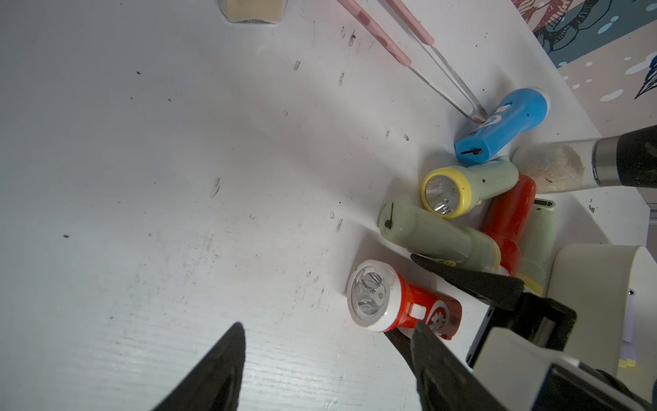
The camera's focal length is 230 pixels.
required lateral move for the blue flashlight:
Right.
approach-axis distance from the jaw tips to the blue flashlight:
7.2 inches.
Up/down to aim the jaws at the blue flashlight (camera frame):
Up.
